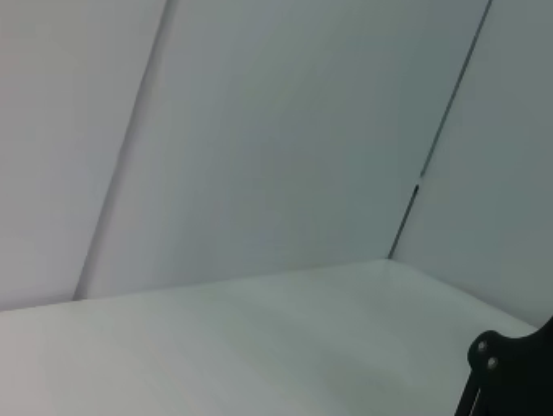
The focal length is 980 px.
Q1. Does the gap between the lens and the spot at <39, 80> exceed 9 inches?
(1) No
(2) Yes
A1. 2

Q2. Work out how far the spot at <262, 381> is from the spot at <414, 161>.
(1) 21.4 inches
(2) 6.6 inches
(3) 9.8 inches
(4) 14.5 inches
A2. 4

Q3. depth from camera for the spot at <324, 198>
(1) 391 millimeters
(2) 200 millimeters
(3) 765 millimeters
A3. 3

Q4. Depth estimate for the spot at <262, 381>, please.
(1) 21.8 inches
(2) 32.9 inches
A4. 1

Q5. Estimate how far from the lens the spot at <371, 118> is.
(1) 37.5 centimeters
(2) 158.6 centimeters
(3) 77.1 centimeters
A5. 3

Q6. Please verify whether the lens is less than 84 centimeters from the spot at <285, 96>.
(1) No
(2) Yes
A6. 2

